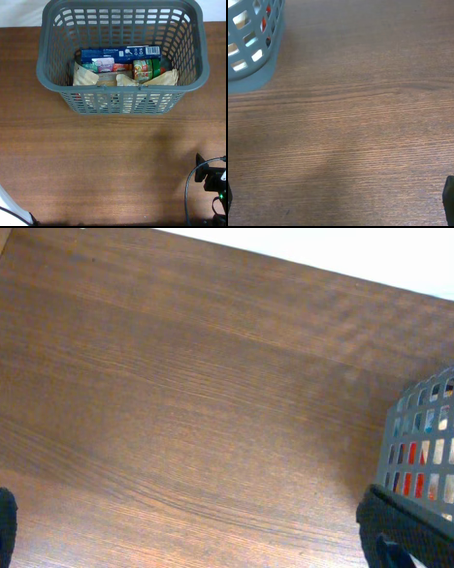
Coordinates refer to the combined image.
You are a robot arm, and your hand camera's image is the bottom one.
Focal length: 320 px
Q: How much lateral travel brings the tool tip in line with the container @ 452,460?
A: right by 232 millimeters
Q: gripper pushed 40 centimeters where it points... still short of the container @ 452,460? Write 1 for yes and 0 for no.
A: 0
